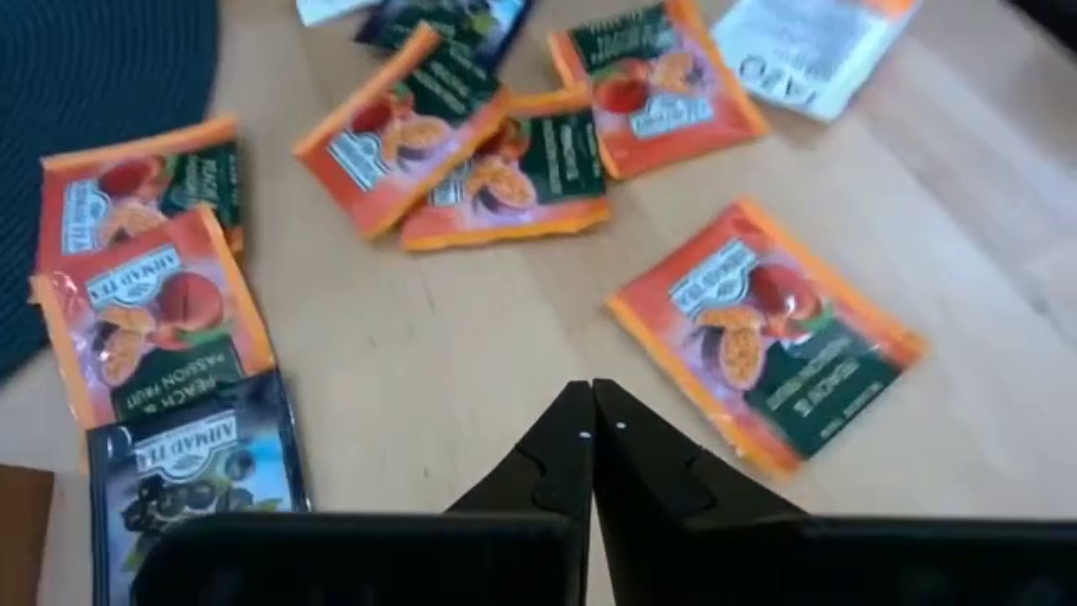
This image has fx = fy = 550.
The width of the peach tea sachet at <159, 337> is seven centimetres.
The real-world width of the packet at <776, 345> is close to seven centimetres.
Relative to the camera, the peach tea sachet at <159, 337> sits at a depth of nineteen centimetres.
